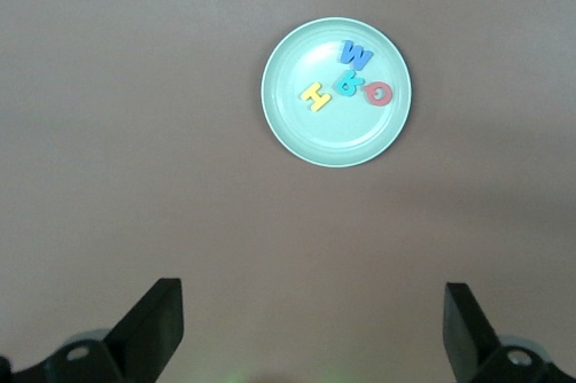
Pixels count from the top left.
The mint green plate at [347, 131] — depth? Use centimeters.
62 centimeters
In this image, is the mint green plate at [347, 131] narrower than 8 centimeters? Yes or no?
No
